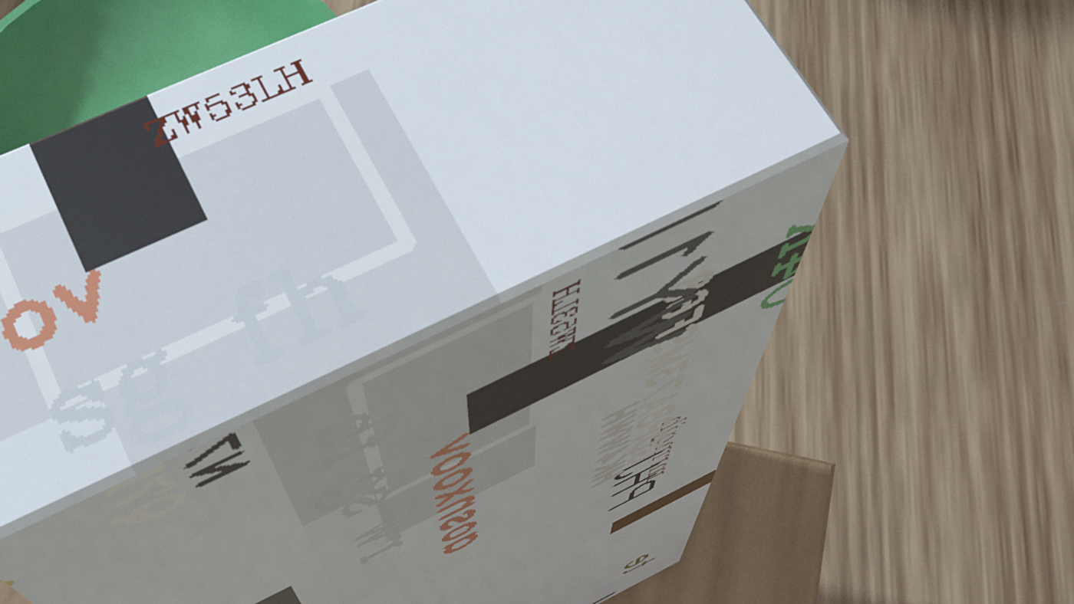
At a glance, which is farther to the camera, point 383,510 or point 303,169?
point 383,510

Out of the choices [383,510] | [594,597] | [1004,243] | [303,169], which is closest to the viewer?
[303,169]

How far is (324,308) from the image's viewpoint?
0.140 meters

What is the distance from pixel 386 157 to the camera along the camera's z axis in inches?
5.81

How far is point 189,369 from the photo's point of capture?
13.7 cm

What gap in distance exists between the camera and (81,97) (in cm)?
44.5

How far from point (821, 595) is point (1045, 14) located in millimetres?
216

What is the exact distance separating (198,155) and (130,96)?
1.051 feet

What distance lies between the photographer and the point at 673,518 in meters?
0.265

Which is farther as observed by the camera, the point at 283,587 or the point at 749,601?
the point at 749,601

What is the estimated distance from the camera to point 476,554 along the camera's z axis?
0.715 ft

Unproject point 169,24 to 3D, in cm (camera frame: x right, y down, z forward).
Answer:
(-11.6, -8.8, 44.9)

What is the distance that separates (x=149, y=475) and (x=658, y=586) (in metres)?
0.185

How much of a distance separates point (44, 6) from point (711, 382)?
0.307 meters

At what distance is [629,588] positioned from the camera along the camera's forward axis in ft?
0.992

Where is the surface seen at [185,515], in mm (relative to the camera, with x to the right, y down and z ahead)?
(-37, 22, 147)

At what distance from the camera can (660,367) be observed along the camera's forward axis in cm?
18.4

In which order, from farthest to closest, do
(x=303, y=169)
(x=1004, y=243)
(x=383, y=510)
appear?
(x=1004, y=243), (x=383, y=510), (x=303, y=169)

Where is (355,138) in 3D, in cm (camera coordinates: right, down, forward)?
(-1.9, -1.7, 14.9)

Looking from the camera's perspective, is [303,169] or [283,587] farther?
[283,587]

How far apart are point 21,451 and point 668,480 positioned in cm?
12.8

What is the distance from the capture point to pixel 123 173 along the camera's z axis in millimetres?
146

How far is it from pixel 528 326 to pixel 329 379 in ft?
0.077
